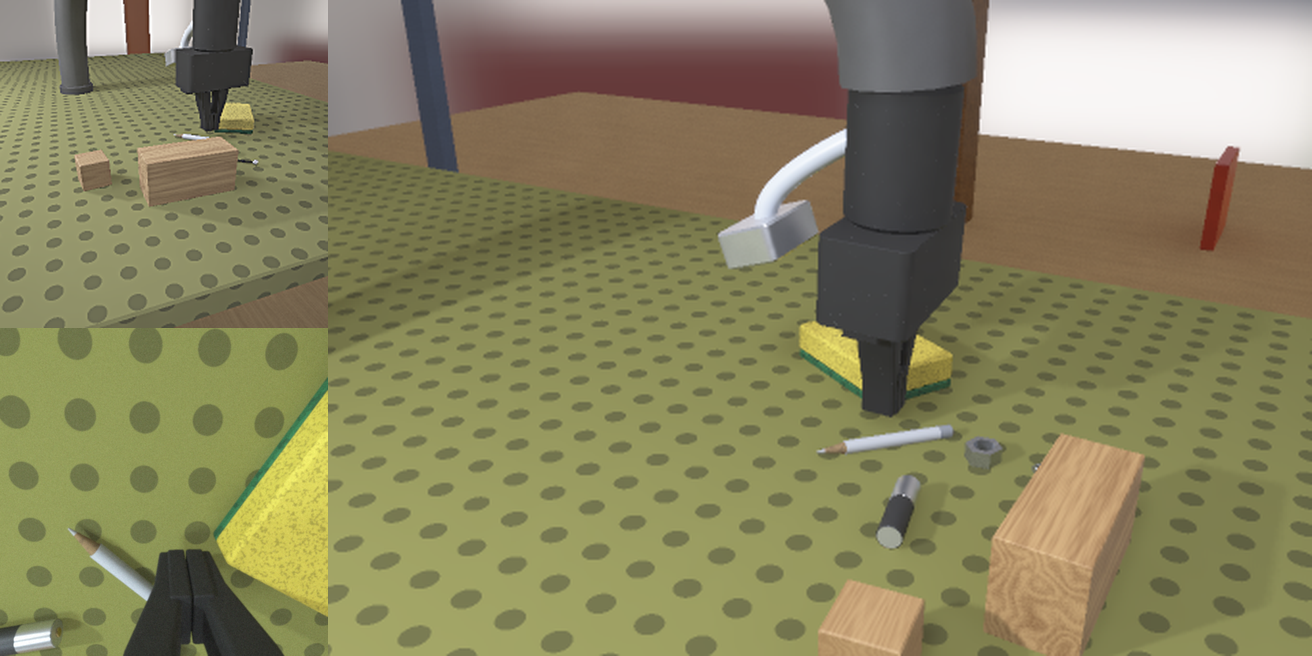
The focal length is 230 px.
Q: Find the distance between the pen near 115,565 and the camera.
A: About 115 millimeters
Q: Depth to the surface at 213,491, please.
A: About 113 millimeters
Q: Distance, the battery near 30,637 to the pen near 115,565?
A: About 63 millimeters
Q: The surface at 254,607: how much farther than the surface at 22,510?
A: About 24 millimeters
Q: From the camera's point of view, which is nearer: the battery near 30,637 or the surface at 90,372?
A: The surface at 90,372
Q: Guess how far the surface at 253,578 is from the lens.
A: About 131 millimeters
